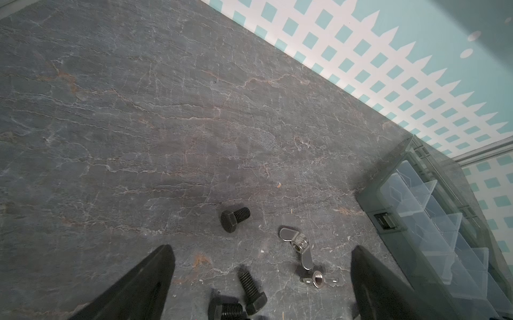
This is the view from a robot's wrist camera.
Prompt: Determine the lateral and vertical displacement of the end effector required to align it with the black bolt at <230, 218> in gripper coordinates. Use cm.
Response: Left 3.1 cm and down 6.5 cm.

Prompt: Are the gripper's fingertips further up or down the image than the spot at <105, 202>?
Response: Down.

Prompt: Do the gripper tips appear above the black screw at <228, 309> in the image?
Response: Yes.

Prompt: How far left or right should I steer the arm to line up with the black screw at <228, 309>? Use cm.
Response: Left 2.9 cm.

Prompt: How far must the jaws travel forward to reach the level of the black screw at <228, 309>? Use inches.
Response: 1.2 in.

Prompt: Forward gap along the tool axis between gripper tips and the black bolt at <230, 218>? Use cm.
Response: 9.1 cm.

